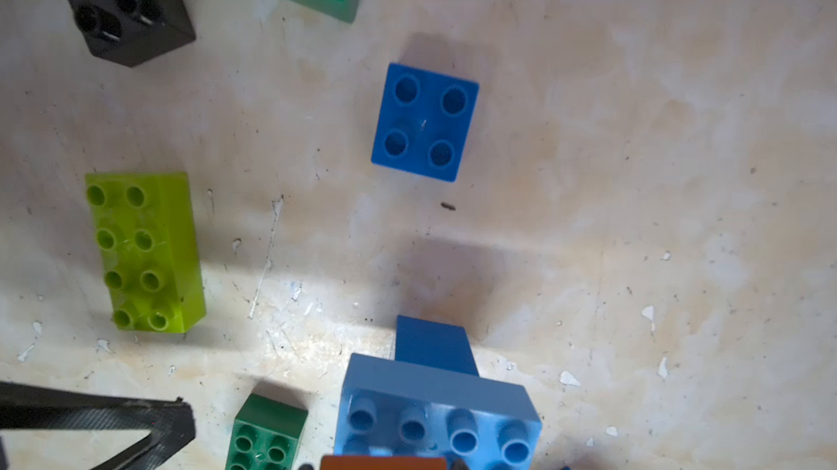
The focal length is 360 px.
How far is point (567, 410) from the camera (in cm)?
17.5
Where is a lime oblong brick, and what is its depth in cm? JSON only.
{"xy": [141, 213], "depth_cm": 14.3}
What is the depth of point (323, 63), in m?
0.141
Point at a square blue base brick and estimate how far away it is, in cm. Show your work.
Pixel: (427, 109)
Opposite edges: (380, 112), (467, 133)
Size in pixels = √((467 − 380)² + (133 − 112)²) = 89 px
Actual size ≈ 3.1 cm
Depth = focal length × actual size / size in pixels = 360 × 3.1 / 89 = 12.5 cm
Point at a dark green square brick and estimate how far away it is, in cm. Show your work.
Pixel: (270, 422)
Opposite edges: (232, 432), (295, 451)
Size in pixels = √((295 − 232)² + (451 − 432)²) = 66 px
Actual size ≈ 3.1 cm
Depth = focal length × actual size / size in pixels = 360 × 3.1 / 66 = 16.9 cm
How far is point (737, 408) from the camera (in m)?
0.167
